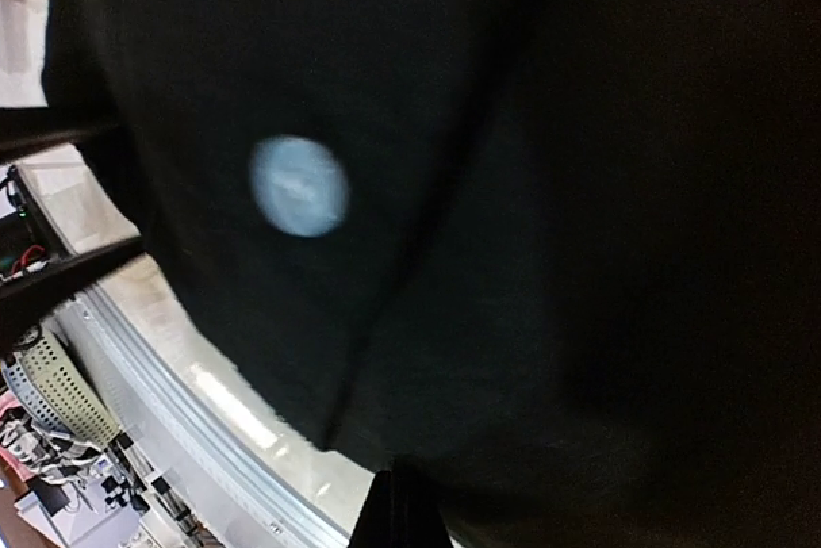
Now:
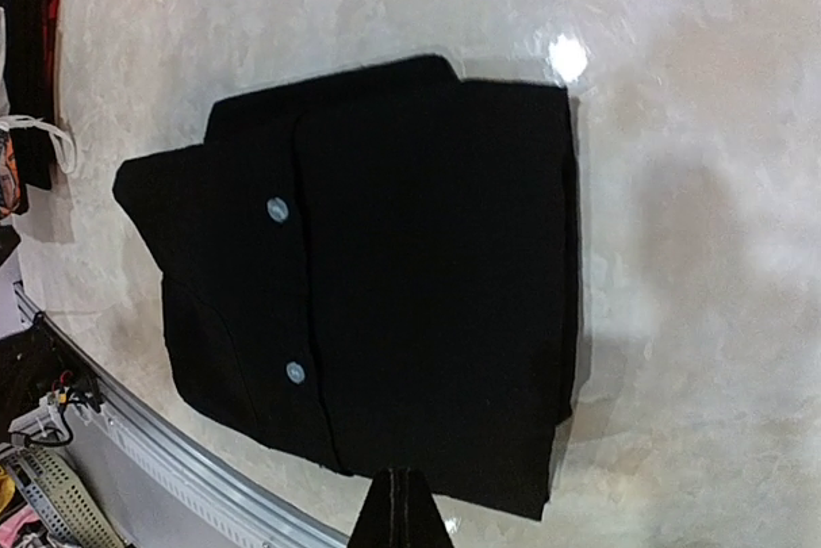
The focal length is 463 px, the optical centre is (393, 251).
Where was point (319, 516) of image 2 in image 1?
hidden
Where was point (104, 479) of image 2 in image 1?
[93, 366]
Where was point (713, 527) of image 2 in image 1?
out of view
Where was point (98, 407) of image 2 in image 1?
[72, 296]
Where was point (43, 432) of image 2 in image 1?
hidden
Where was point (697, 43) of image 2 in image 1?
out of view
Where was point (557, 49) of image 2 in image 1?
out of view
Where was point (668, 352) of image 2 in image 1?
out of view
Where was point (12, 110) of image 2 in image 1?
out of view
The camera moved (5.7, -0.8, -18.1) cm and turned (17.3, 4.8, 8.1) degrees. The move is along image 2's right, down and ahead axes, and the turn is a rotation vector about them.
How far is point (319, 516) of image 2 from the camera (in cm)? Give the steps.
Match in image 1: hidden, so can't triangulate
Depth ≈ 33.4 cm
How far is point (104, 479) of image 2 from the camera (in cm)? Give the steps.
Match in image 1: (93, 366)
Lens distortion: too large to triangulate
Depth ≈ 62.7 cm
